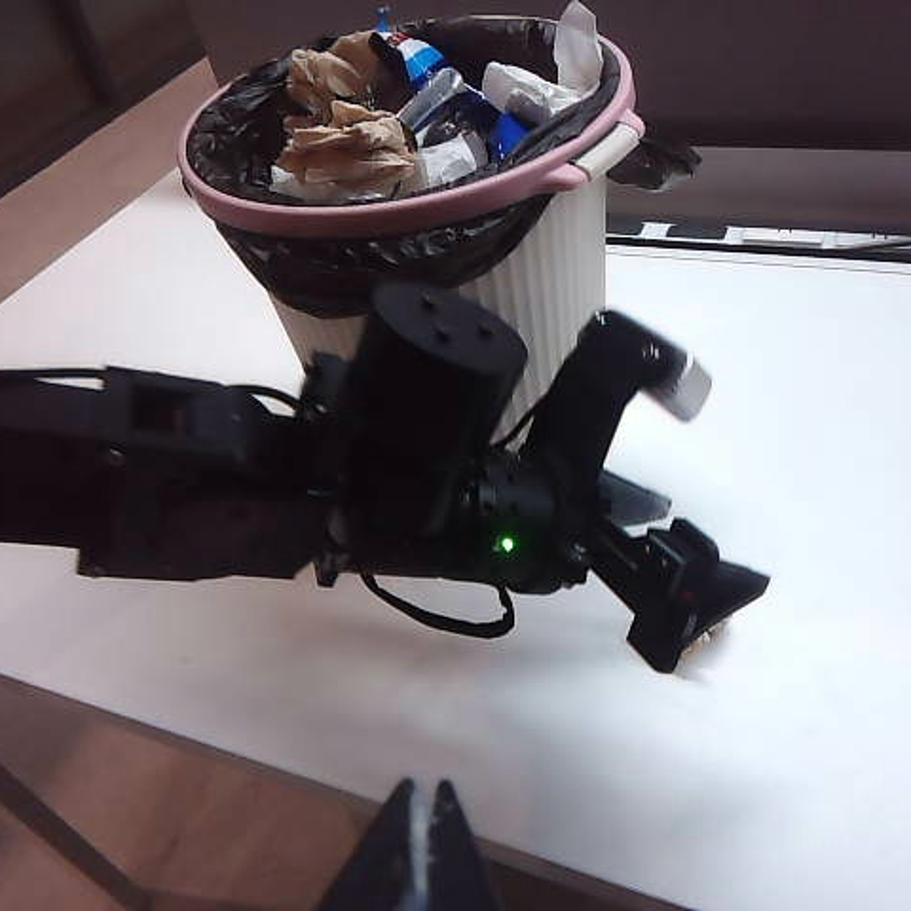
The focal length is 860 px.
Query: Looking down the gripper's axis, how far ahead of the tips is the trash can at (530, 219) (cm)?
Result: 34.2
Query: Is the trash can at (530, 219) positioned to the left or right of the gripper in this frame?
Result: right
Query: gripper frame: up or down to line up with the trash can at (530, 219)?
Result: down
